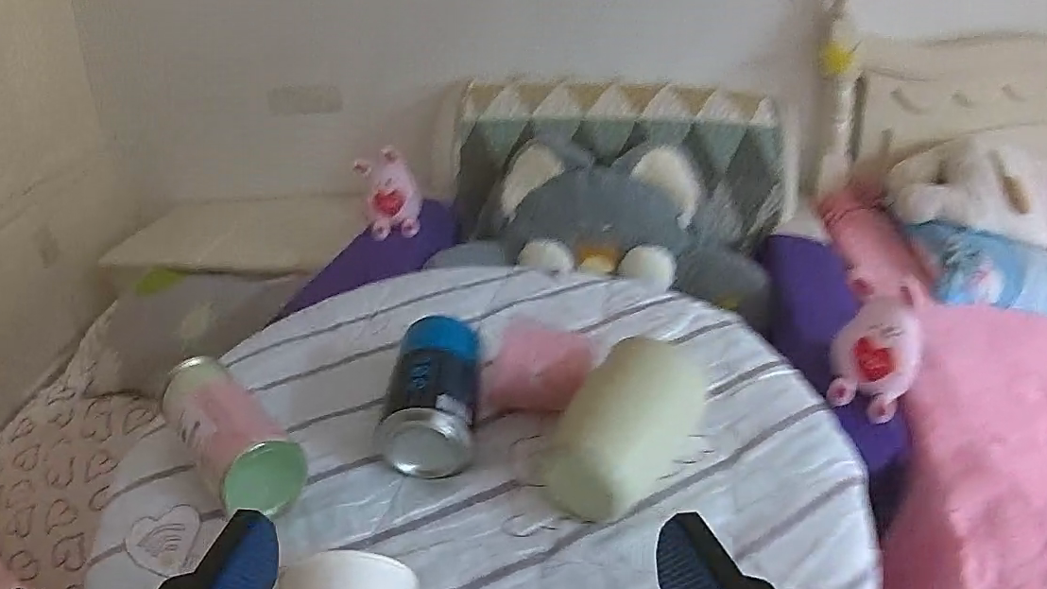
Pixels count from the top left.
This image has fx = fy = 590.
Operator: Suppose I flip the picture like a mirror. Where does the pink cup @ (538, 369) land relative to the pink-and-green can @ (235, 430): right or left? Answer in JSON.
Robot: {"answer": "left"}
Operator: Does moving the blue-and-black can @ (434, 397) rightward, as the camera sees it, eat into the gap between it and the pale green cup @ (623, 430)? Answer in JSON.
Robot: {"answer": "yes"}
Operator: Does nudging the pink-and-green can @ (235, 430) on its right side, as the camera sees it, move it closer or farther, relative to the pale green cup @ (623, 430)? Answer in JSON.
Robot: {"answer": "farther"}
